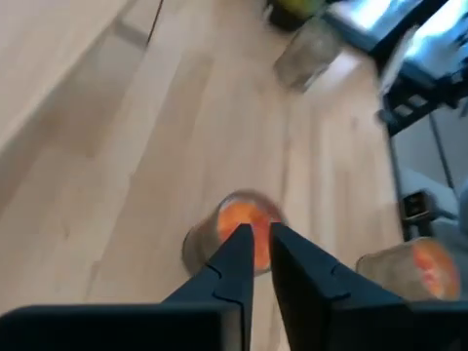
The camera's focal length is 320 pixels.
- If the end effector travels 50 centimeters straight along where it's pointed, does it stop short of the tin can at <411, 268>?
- No.
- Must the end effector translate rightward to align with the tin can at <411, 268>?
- Yes.
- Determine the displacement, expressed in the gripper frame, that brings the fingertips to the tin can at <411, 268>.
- Right by 19.9 centimeters / down by 16.4 centimeters / forward by 20.7 centimeters.
